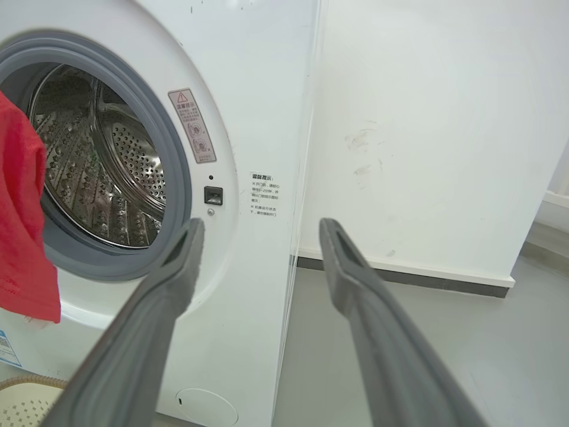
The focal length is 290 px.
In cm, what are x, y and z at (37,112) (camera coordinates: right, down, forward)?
(-41.1, -16.8, 43.9)

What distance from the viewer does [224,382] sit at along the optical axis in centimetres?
46.0

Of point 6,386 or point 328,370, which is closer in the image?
point 6,386

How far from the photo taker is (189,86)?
0.978 ft

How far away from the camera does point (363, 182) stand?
0.91m

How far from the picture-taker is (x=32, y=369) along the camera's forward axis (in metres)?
0.55

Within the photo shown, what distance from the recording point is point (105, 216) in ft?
1.70

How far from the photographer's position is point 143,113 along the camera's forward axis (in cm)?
31.4

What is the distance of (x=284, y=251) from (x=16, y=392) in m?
0.52

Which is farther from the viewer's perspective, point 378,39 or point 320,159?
point 320,159

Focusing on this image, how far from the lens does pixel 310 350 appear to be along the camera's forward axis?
744 millimetres

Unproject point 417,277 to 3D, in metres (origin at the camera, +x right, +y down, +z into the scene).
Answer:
(0.435, 0.210, 1.005)

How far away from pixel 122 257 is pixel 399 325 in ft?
1.56

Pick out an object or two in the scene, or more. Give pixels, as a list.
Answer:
- steel drum [116, 160]

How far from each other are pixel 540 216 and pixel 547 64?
95.0 cm

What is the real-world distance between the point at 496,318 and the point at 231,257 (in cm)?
92.3

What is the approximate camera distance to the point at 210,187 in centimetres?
34.2

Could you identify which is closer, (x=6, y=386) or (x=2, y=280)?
(x=2, y=280)
